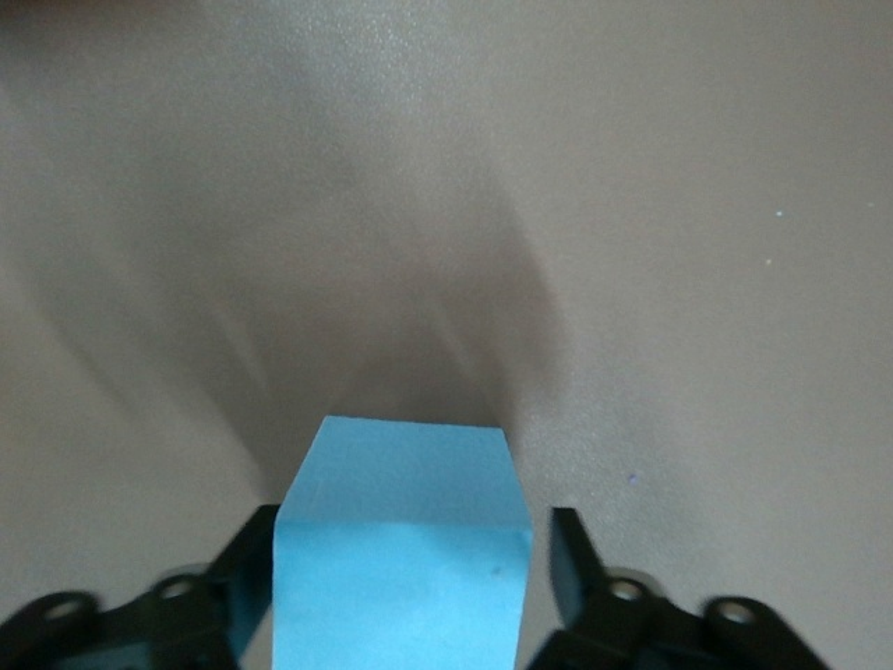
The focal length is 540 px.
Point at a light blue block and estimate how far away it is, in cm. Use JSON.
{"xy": [405, 538], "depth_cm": 12.3}
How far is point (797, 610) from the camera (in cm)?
20.1
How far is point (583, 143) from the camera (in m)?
0.158
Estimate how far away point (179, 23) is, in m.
0.148
